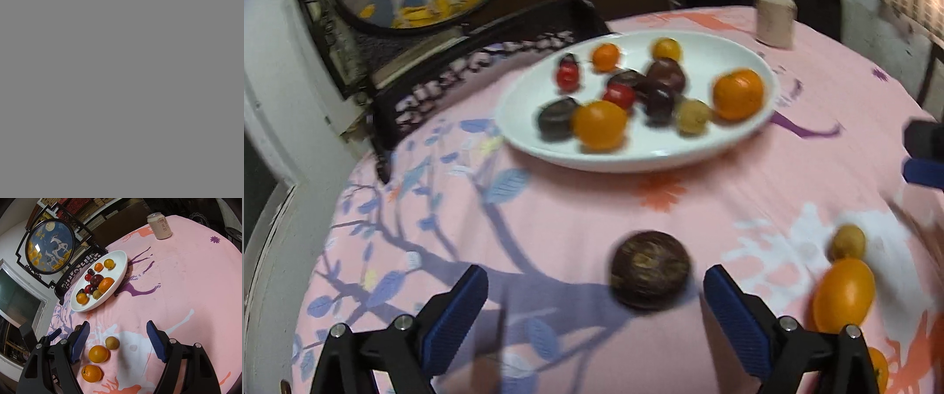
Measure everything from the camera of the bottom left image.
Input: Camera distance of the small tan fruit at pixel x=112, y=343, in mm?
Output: Roughly 154 millimetres.
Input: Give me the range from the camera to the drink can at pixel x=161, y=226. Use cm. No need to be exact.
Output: It's 22 centimetres away.
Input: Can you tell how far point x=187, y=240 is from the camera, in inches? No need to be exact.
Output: I'd say 7 inches.
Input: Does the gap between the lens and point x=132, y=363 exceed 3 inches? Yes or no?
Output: Yes.
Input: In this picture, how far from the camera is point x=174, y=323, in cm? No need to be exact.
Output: Maybe 13 centimetres.
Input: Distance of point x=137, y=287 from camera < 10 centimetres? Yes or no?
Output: No.
